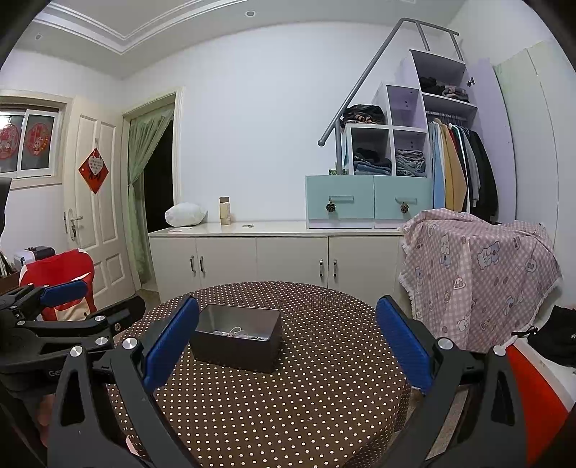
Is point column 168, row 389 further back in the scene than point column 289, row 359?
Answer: Nope.
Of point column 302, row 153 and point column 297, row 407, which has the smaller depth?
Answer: Point column 297, row 407.
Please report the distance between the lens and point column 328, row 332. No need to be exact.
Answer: About 395 mm.
